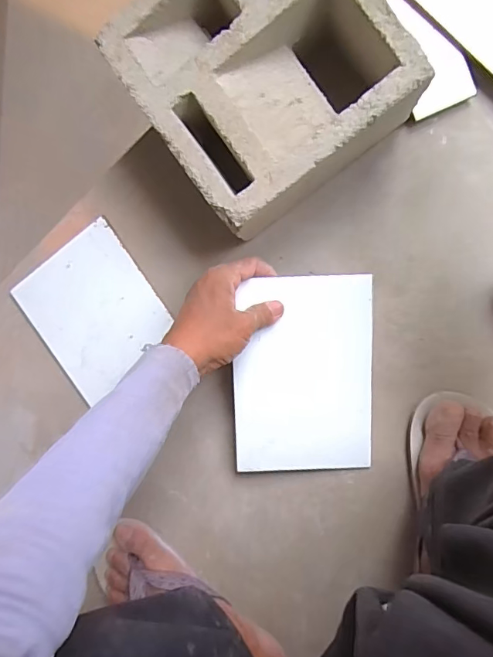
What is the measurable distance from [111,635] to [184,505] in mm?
144

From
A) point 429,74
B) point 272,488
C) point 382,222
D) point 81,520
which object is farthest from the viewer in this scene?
point 272,488

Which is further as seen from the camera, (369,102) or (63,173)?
(63,173)

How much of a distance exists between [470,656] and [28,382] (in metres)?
0.510

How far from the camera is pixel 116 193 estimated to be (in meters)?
0.481

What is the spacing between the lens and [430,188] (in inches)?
17.00

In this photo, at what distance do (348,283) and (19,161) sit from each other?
20.29 inches

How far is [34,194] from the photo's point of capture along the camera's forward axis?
0.654m

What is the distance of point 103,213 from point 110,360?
0.523ft

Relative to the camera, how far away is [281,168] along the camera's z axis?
360 mm

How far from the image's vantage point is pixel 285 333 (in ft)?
1.433

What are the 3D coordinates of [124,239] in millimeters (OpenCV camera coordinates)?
(-131, -96, 484)

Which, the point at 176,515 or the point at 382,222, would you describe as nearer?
the point at 382,222

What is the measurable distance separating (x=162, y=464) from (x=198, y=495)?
53 millimetres

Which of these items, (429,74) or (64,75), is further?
(64,75)

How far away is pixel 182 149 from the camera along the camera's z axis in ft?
1.211

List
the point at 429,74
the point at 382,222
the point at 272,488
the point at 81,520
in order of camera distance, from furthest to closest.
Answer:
1. the point at 272,488
2. the point at 382,222
3. the point at 429,74
4. the point at 81,520

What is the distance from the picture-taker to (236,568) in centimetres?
50.0

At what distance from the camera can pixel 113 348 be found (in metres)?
0.500

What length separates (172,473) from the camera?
1.631 ft

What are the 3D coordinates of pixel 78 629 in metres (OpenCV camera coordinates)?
(-0.137, 0.245, 0.368)

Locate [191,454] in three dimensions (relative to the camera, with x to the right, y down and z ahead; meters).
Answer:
(-0.061, 0.138, 0.495)

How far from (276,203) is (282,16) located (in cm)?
15.4
